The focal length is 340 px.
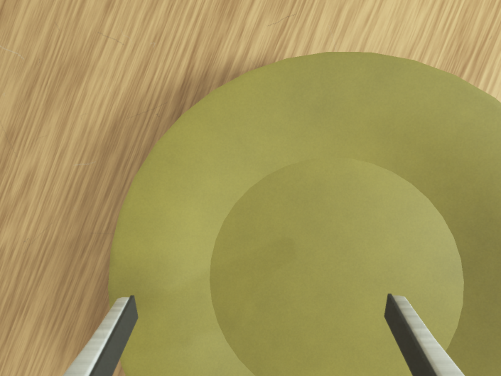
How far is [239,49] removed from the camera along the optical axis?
0.586ft

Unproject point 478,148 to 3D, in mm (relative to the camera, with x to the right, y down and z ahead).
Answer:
(101, -17, 148)

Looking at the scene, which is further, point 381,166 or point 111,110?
point 111,110

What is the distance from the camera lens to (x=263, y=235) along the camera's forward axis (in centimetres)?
17.0

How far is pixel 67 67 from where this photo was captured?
0.626 feet

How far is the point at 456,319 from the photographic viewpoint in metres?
0.158

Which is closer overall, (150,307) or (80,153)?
(150,307)

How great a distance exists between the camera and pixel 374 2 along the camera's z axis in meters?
0.170

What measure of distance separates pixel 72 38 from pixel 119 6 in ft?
0.106

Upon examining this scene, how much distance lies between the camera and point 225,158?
167 mm

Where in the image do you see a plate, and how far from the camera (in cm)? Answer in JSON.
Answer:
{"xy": [319, 226], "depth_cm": 16.7}

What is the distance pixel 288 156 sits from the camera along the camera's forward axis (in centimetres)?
16.8

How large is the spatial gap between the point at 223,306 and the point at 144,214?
0.061m

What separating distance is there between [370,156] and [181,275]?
11.1 cm

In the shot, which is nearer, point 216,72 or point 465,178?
point 465,178

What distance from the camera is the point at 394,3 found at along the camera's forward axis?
0.169 meters

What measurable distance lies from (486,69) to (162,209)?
17.2cm

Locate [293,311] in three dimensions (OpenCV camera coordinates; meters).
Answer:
(0.022, 0.061, 0.167)
